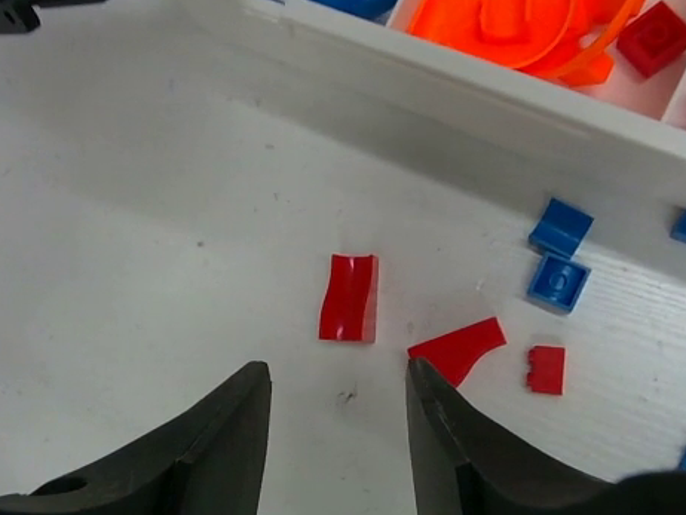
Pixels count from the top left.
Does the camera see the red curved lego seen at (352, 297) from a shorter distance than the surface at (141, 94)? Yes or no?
Yes
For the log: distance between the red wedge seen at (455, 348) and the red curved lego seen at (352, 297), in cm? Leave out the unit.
4.1
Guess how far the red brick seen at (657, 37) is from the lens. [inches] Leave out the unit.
7.5
